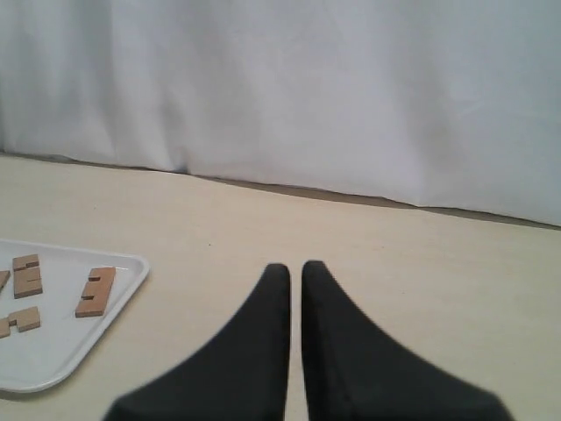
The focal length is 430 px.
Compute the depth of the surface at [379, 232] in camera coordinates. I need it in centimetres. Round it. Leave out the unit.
61
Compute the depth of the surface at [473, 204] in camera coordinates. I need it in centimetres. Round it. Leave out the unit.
67
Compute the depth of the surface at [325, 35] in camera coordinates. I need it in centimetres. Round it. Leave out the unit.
61
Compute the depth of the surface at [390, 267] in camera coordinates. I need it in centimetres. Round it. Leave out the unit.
53
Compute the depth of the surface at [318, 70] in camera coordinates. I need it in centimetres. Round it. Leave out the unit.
63
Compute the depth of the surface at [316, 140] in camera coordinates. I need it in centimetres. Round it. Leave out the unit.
67
